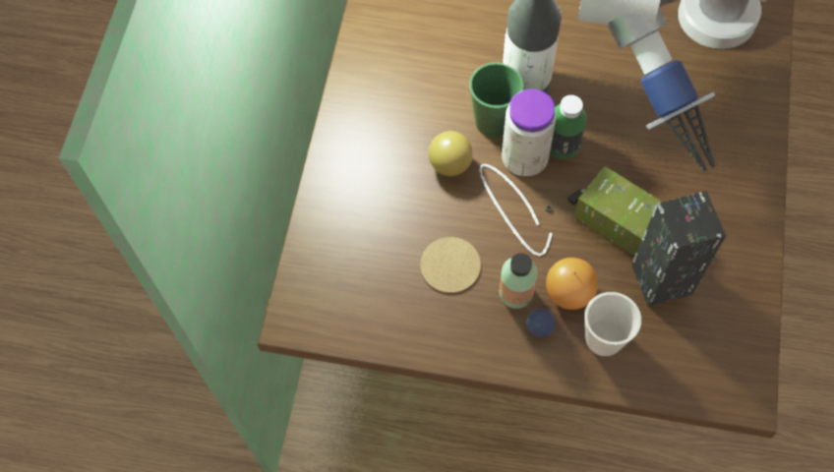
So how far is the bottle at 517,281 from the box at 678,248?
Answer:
~0.23 meters.
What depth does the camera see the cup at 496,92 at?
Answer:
~1.63 meters.
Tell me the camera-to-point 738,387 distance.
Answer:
~1.46 meters.
